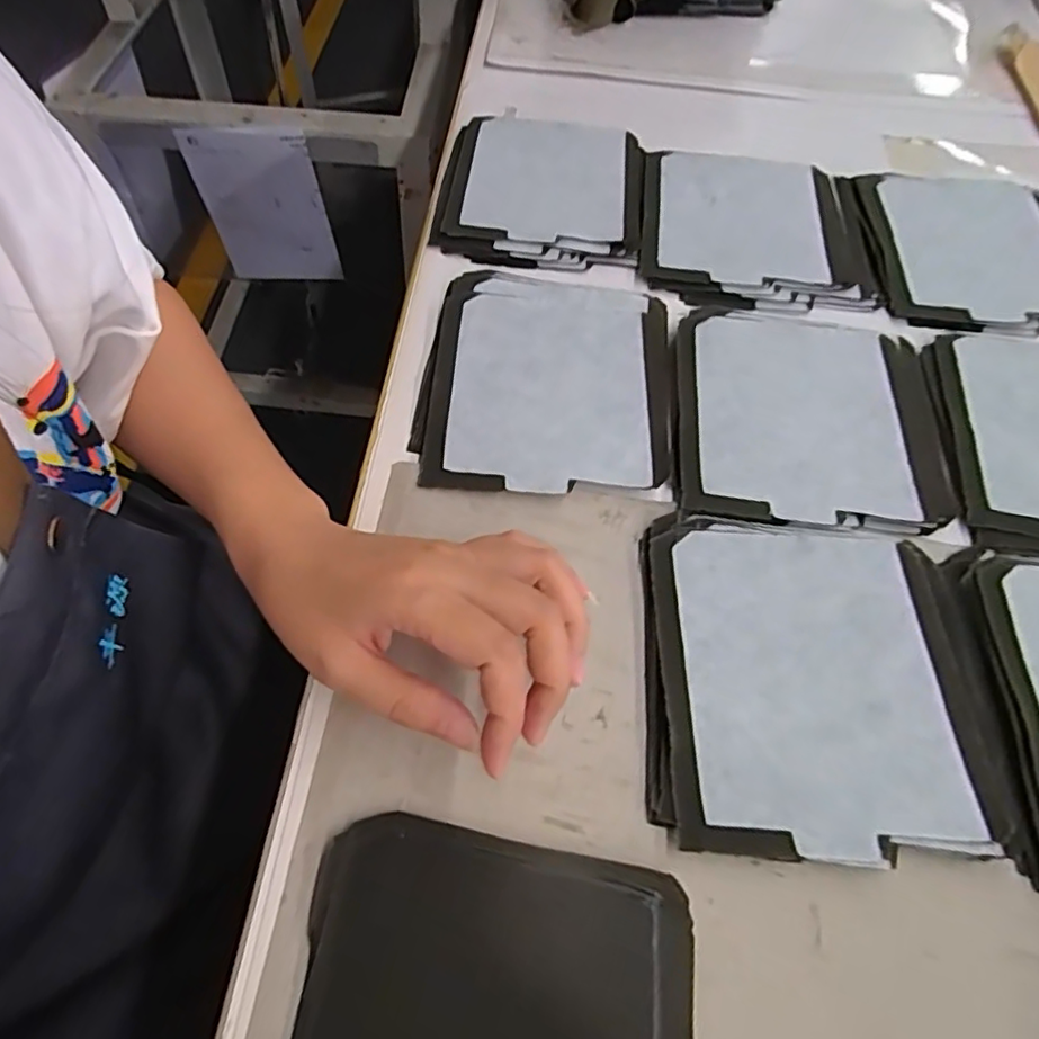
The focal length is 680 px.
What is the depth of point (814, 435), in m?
0.367
